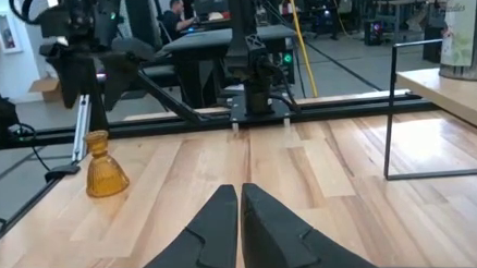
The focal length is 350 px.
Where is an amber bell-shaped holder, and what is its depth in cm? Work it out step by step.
Pixel: (107, 179)
Endpoints: (106, 131), (108, 195)
Size in pixels = sqrt((108 - 106)^2 + (195 - 131)^2) = 64 px
True size ≈ 9.9 cm
Distance = focal length * true size / size in pixels = 350 * 9.9 / 64 = 54.1 cm
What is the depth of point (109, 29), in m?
0.498
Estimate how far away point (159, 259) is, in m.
0.061
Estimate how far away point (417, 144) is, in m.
0.573
